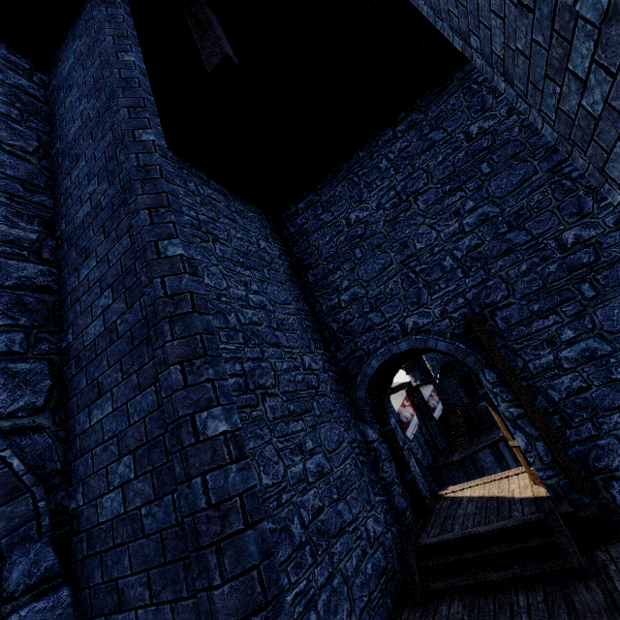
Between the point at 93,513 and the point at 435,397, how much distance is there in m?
28.3

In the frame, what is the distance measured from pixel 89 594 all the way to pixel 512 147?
9.72 m

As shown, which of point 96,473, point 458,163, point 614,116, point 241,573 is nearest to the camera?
point 241,573

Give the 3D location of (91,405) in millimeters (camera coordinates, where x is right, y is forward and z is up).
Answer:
(-1914, 2717, -836)

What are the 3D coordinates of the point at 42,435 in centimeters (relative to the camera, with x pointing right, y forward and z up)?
(-237, 274, -111)

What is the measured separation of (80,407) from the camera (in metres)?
2.80

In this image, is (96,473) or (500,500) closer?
(96,473)

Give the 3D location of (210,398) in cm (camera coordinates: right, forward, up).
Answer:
(-68, 213, -61)

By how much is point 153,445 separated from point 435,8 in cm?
500

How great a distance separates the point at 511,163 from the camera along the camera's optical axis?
6.98 metres

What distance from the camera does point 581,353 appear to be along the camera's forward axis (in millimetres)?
5828

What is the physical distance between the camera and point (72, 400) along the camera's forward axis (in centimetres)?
291

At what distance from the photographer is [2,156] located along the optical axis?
378 centimetres

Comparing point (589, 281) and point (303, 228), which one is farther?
point (303, 228)

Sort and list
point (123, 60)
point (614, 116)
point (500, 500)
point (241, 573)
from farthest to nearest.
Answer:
point (500, 500)
point (123, 60)
point (614, 116)
point (241, 573)

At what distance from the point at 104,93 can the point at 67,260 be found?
81.8 inches

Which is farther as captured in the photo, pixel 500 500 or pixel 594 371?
pixel 500 500

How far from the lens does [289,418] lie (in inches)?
223

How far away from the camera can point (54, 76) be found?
491 centimetres

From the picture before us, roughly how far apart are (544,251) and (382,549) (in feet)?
22.1

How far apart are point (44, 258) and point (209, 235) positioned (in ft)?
11.0

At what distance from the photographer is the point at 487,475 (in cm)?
2502

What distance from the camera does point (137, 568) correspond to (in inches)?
81.7
